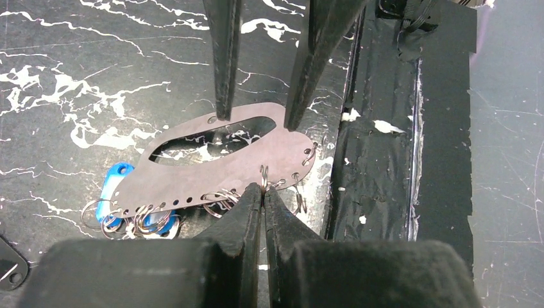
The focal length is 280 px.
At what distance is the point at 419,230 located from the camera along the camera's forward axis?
227mm

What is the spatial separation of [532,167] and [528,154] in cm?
1.3

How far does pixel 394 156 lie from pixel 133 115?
232mm

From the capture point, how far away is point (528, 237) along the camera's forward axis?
237mm

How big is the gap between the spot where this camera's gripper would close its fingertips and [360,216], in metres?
0.12

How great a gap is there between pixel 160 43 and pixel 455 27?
0.32 metres

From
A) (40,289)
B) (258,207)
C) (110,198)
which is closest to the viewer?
(40,289)

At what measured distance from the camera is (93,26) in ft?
0.84

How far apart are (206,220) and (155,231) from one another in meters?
0.04

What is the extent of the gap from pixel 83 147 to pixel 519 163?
38.8cm

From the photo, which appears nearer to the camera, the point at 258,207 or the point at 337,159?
the point at 258,207

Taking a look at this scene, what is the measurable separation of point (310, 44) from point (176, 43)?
0.639 feet

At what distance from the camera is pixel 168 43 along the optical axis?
0.26 metres

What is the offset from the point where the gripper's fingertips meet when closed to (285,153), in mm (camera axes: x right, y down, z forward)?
(13, -19, 15)

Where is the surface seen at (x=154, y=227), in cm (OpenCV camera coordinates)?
(-7.9, 5.0, 19.4)

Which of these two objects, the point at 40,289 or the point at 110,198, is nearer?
the point at 40,289

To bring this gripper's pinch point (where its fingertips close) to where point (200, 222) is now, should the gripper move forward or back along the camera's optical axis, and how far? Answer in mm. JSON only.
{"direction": "forward", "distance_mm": 63}

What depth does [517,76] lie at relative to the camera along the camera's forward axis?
0.29m

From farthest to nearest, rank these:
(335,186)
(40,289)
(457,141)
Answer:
(457,141)
(335,186)
(40,289)

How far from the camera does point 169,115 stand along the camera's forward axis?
23.7 cm

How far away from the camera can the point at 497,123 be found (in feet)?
0.89

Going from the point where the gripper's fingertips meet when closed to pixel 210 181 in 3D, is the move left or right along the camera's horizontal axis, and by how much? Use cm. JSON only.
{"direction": "left", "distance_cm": 3.4}

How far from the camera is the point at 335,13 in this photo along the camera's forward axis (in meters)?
0.09

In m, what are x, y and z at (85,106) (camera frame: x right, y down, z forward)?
(-0.153, -0.042, 0.231)

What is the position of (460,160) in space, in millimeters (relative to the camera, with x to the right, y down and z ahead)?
(179, 3, 253)

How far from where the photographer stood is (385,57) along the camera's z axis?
0.28m
